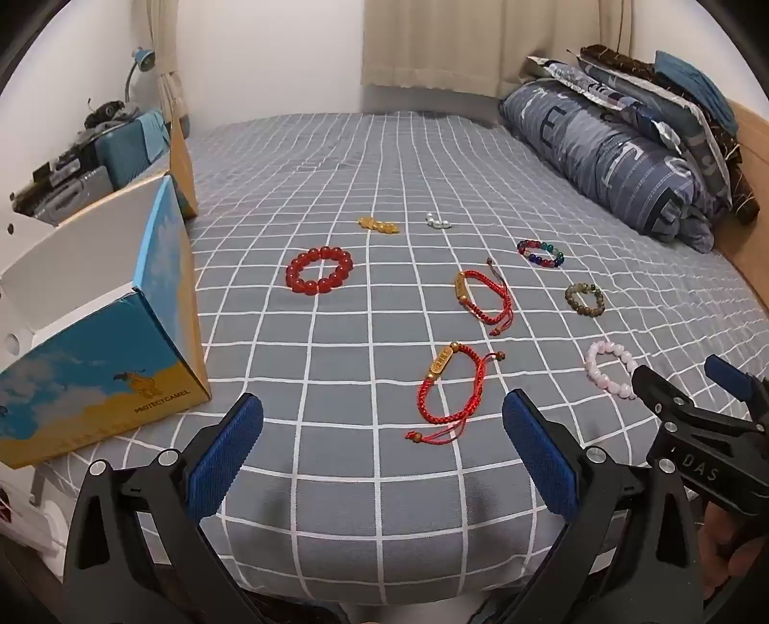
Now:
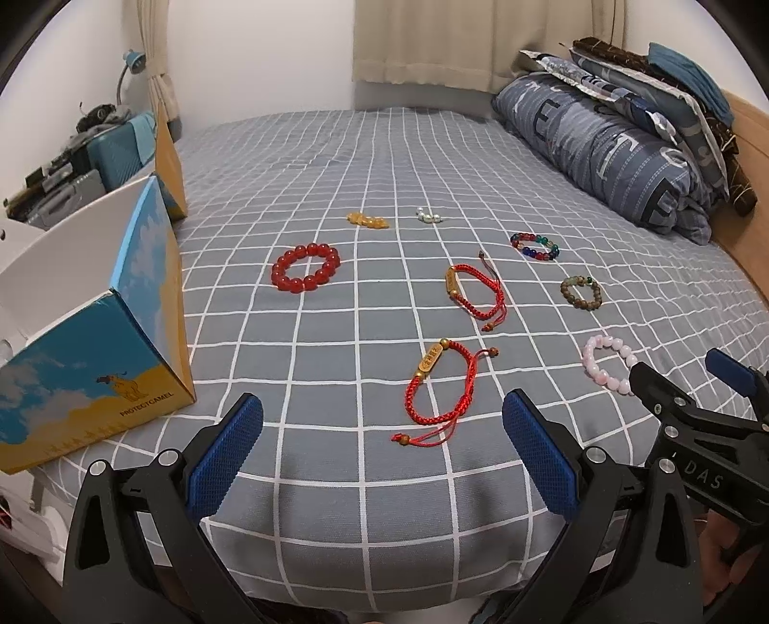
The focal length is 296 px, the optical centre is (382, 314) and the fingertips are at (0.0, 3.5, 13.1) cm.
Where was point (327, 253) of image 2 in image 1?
[339, 257]
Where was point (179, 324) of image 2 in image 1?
[193, 323]
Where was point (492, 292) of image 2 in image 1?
[500, 297]
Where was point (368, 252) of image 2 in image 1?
[380, 256]
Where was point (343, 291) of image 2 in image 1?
[356, 294]
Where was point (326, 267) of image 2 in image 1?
[339, 270]
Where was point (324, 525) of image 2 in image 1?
[340, 518]
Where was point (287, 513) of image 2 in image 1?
[303, 507]
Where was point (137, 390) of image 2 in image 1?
[154, 387]
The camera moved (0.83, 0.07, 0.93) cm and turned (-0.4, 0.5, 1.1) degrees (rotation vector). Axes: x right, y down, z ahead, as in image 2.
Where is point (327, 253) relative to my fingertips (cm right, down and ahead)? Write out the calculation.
Match in image 1: (339, 257)
Lens distortion: small
Without the rotation = (339, 257) rotated by (0.4, -0.5, -1.1) degrees = (335, 256)
Disparity in x = 335 - 327 = 8 px, too small to triangulate
Estimated depth ≈ 30.6 cm
Right of the camera ≈ -5.8 cm
Down from the camera ≈ -6.5 cm
From the fingertips = (right, down, depth) - fingertips = (-5.8, -6.5, 30.6) - (0.0, 3.5, 13.1) = (-5.8, -10.0, 17.5) cm
If I closed now, would that point be between the fingertips? no
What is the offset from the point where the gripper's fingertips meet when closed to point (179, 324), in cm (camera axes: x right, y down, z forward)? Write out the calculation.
Match in image 1: (193, 323)
Lens distortion: too large to triangulate
Estimated depth ≈ 22.0 cm
Right of the camera ≈ -18.2 cm
Down from the camera ≈ 0.8 cm
From the fingertips = (right, down, depth) - fingertips = (-18.2, 0.8, 22.0) - (0.0, 3.5, 13.1) = (-18.2, -2.7, 8.9) cm
If I closed now, would that point be between the fingertips? no
